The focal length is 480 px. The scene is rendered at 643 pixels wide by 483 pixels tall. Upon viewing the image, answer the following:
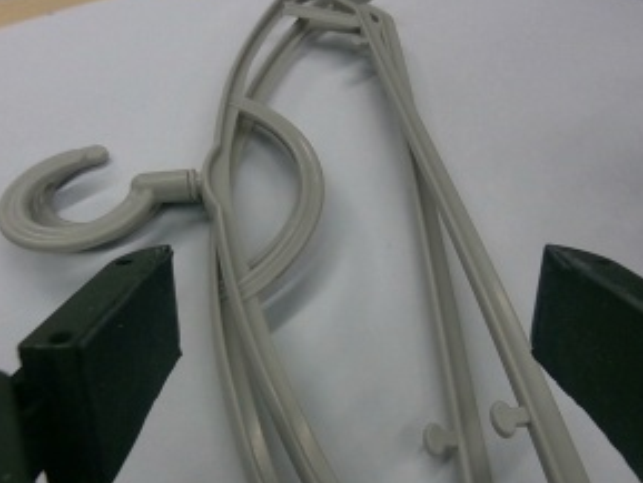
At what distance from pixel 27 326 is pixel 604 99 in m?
0.344

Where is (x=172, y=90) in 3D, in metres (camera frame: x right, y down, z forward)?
(-0.093, -0.095, 0.300)

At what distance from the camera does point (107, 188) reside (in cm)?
24.3

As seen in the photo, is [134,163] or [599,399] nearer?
[599,399]

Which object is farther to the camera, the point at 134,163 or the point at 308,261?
the point at 134,163

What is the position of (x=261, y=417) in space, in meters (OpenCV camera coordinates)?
(-0.021, 0.062, 0.171)

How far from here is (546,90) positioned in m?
0.313

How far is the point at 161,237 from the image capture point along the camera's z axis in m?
0.223

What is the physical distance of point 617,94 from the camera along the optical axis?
1.021 ft

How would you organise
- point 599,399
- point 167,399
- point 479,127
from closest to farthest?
point 599,399
point 167,399
point 479,127

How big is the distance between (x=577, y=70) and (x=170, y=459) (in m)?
0.337

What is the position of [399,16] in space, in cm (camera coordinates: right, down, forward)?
(5.9, -17.2, 36.7)

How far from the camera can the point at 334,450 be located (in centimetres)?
16.9

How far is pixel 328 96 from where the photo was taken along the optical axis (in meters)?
0.306

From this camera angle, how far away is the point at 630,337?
0.076m

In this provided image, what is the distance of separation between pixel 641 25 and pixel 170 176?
0.366m

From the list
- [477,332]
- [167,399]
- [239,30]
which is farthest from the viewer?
[239,30]

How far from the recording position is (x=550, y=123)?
294 millimetres

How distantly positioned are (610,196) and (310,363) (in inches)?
7.37

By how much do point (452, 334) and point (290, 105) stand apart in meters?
0.174

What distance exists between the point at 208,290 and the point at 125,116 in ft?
0.444

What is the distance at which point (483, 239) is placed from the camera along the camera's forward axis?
0.237 meters
